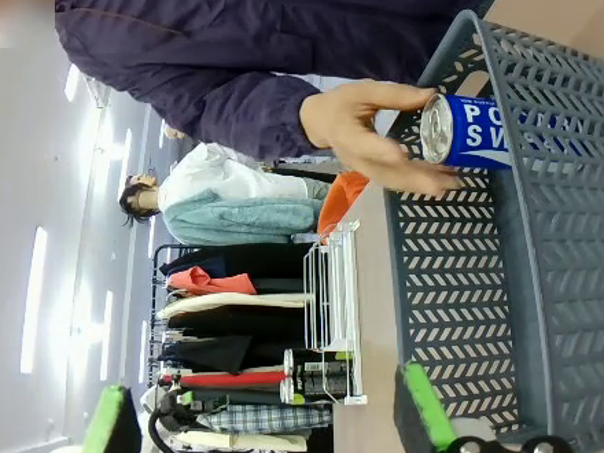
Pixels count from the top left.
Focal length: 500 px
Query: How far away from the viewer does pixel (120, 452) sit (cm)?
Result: It's about 10.8 cm away.
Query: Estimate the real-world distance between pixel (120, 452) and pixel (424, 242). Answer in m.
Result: I get 0.398 m.
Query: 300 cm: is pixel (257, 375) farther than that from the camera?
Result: No.
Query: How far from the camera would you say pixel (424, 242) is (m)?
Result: Estimated at 0.469 m.
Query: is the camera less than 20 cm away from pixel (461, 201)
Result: No.
